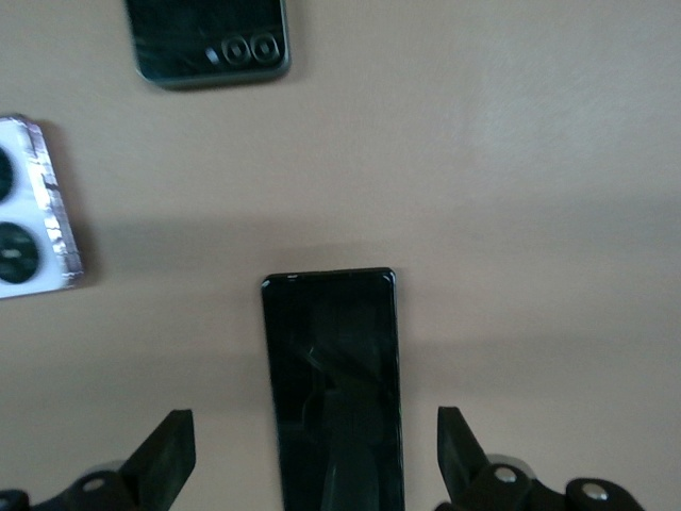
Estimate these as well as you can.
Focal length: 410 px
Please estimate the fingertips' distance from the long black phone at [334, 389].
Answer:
Roughly 6.6cm.
